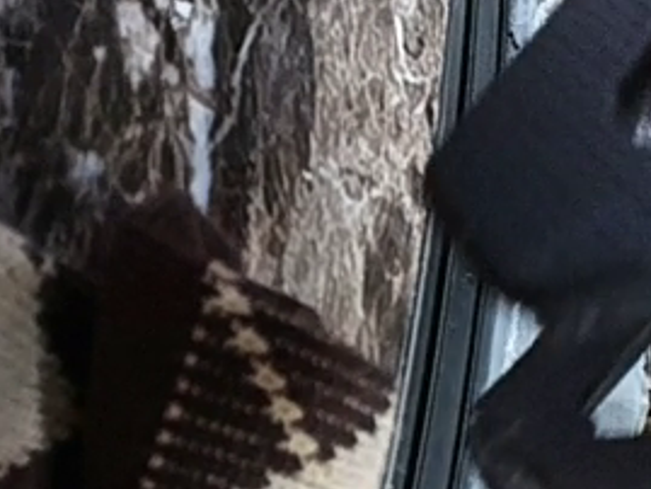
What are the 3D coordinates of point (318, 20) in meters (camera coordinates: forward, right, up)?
(0.144, -0.001, 0.039)

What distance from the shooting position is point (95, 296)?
0.079 meters

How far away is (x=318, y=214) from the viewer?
14.0 cm

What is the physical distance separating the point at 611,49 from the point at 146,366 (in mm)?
48

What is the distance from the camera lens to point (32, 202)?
0.083 m

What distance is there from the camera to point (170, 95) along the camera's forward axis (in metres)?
0.105

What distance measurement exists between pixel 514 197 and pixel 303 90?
0.084 meters

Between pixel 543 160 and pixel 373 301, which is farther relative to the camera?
pixel 373 301

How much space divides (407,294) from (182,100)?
83mm

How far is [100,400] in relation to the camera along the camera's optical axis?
0.239ft

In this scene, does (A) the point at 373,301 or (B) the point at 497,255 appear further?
(A) the point at 373,301

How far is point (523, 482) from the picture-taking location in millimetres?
91

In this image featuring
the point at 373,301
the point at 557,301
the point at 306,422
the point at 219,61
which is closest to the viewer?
the point at 557,301

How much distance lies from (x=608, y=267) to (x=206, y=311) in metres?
0.036

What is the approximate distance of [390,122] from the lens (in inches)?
6.73

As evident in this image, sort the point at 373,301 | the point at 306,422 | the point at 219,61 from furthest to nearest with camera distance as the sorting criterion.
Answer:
the point at 373,301 → the point at 219,61 → the point at 306,422

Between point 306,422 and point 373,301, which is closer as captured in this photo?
point 306,422

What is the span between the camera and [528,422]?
0.095 metres

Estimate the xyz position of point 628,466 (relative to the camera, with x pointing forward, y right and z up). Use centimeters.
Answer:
(8.9, 3.5, -2.4)

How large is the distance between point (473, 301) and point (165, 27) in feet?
0.440

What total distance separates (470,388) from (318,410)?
0.146m

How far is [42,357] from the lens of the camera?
2.79 inches

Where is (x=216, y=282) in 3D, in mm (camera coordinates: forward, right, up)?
(75, -10, -3)
